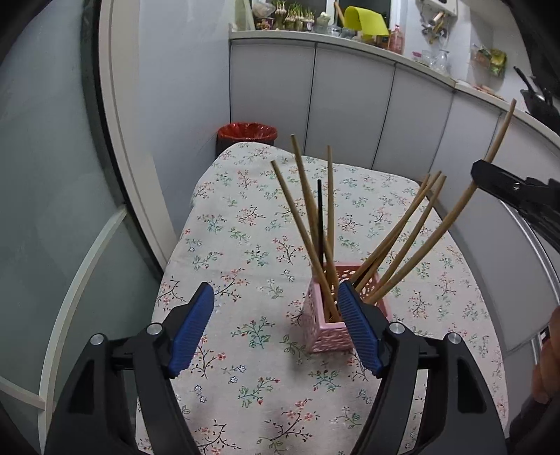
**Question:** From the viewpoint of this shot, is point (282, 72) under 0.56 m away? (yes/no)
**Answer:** no

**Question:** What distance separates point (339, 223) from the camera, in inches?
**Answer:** 16.8 in

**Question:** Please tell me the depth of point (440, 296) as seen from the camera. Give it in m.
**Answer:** 0.300 m

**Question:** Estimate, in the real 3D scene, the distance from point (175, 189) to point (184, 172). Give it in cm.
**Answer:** 7.7 cm

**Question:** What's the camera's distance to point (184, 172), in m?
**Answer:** 0.633 m

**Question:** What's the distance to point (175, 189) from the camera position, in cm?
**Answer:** 59.0 cm

